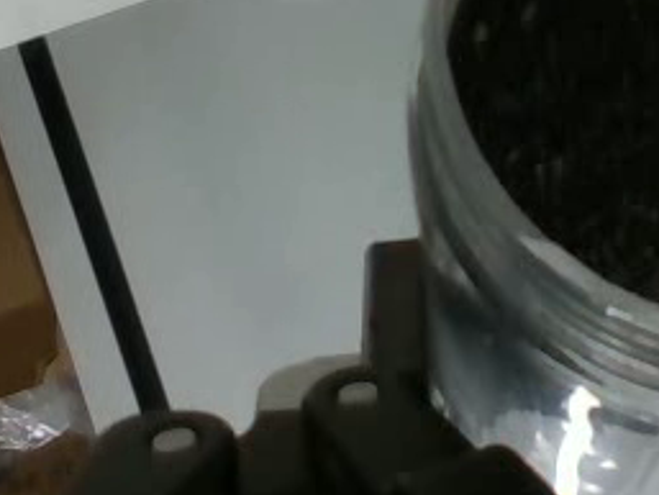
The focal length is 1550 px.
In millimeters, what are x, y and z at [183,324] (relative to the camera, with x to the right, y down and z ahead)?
(-110, 57, 1188)

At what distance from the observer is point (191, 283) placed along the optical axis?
3.891 feet

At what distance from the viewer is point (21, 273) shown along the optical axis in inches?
53.14

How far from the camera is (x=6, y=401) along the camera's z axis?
1358mm

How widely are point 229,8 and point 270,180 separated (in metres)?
0.134

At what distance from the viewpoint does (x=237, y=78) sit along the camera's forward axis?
1172 mm

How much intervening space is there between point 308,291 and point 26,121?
247 millimetres

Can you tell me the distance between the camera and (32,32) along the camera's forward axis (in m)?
0.836

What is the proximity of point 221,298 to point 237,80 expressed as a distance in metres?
0.165

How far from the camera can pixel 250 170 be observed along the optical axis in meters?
1.174

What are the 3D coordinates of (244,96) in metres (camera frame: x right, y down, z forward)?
(-0.064, -0.114, 1.172)

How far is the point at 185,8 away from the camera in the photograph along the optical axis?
3.852 ft

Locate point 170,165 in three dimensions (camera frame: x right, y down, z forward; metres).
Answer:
(-0.121, -0.063, 1.184)

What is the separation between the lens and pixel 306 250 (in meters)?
1.170

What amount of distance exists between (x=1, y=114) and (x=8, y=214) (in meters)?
0.177

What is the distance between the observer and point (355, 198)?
3.810 feet
